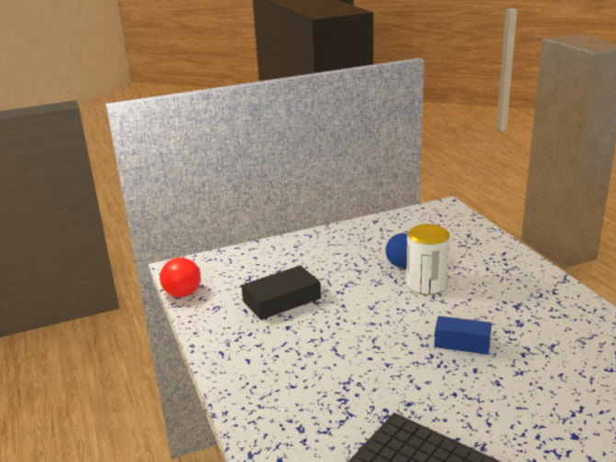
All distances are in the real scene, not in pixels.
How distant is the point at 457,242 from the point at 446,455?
60.9cm

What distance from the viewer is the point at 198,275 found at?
127.3 cm

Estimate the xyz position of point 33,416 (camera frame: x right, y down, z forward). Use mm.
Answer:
(-792, 536, 2031)

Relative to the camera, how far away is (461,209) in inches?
61.49

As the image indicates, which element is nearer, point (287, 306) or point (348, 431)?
point (348, 431)

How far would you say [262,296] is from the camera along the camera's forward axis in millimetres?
1210

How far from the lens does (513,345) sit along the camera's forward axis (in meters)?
1.116

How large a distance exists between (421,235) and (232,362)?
395 mm

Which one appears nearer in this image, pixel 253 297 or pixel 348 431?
pixel 348 431

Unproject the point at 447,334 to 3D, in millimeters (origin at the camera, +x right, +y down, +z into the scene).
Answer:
(220, 163, 1100)

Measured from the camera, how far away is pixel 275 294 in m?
1.213

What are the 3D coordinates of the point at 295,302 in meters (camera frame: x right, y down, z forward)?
(-0.022, 0.125, 1.234)

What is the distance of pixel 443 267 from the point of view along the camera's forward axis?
1.236 m

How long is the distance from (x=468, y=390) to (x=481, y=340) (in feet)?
0.311

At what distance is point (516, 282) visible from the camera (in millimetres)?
1280

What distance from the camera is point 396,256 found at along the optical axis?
4.302 ft

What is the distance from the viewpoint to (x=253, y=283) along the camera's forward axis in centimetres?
124.9

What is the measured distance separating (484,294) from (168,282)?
0.565m

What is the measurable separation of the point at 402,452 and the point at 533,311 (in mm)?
425

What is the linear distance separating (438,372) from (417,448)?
18.0 cm
